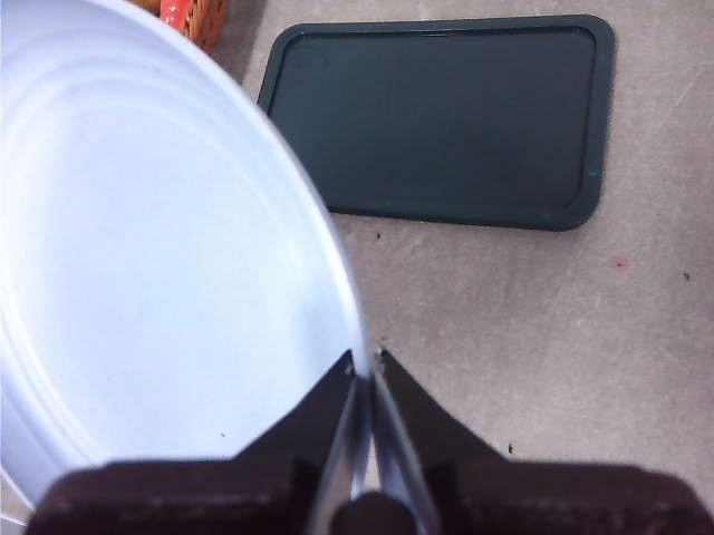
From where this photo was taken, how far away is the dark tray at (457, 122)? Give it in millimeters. around 371 mm
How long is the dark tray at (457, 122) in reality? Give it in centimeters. around 26.7 cm
